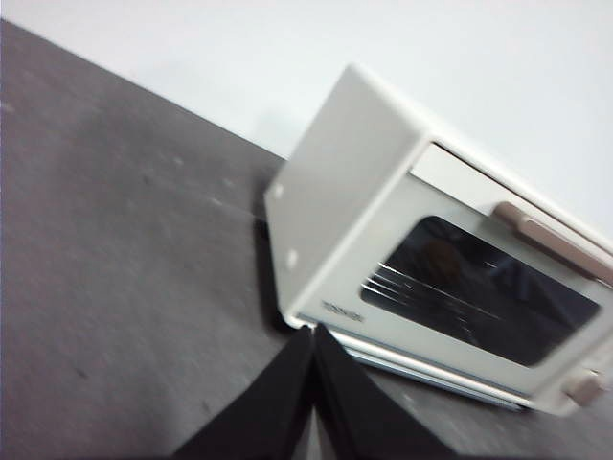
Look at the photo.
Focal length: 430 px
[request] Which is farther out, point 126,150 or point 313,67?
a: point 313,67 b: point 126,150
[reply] a: point 313,67
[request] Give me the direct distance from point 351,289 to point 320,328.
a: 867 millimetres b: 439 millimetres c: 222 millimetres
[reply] c: 222 millimetres
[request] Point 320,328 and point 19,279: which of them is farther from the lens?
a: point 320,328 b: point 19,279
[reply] b: point 19,279
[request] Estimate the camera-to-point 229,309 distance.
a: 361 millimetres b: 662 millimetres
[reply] a: 361 millimetres
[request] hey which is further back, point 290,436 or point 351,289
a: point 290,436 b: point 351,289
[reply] b: point 351,289
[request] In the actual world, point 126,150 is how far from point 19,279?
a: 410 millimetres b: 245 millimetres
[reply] b: 245 millimetres
